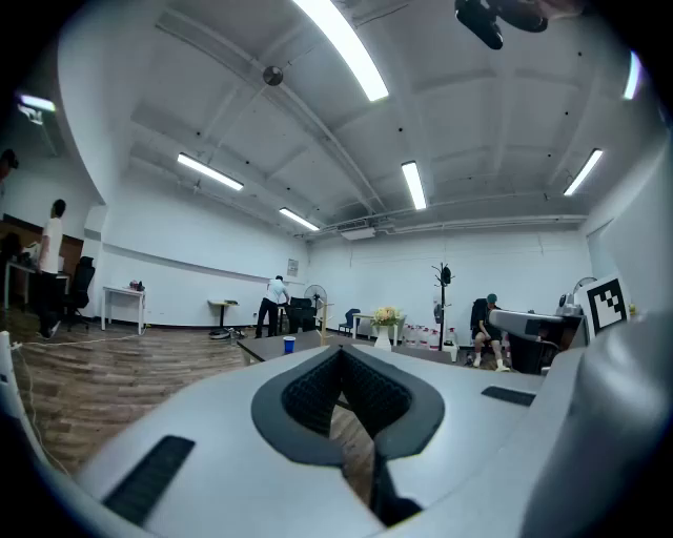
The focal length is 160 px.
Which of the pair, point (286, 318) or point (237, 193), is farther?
point (286, 318)

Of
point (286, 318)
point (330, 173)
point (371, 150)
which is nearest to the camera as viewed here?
point (371, 150)

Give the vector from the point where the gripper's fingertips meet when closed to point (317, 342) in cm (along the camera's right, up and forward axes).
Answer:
(-16.1, -50.7, 100.3)

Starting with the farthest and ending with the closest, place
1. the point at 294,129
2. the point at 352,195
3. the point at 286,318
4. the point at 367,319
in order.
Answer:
the point at 286,318 → the point at 367,319 → the point at 352,195 → the point at 294,129

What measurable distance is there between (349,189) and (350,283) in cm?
249.6

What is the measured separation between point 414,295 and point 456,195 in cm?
266.3

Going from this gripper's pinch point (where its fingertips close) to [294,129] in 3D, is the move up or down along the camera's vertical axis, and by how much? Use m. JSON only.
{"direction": "up", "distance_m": 2.019}

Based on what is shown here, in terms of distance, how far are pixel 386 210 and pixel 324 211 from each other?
5.457ft

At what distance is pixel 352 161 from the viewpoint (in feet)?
7.972

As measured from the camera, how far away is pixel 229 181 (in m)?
2.129

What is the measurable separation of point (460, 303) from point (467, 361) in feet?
4.348

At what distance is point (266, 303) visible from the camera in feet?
10.268

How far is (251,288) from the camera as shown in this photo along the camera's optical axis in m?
3.938

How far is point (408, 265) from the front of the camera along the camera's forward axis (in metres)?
3.721

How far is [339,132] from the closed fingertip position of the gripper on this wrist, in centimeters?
290.9

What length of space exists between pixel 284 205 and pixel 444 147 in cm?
360.6

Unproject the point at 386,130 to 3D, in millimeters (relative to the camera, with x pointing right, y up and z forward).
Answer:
(756, 2117, 1961)

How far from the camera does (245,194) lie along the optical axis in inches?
128.49

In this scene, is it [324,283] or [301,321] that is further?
[324,283]

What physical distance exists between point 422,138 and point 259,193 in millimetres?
3458

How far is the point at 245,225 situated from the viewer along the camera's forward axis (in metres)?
3.780

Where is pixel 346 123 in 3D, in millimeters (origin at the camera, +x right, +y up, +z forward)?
(127, 2070, 1825)

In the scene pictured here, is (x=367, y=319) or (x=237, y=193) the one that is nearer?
(x=237, y=193)

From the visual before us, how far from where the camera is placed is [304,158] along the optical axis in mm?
2491

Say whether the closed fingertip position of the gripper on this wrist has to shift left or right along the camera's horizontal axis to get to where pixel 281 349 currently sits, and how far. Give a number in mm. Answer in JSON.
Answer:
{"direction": "left", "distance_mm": 349}

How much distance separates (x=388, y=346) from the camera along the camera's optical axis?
0.803 metres

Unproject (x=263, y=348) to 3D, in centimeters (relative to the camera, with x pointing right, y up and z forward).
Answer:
(-44.6, -49.1, 84.4)
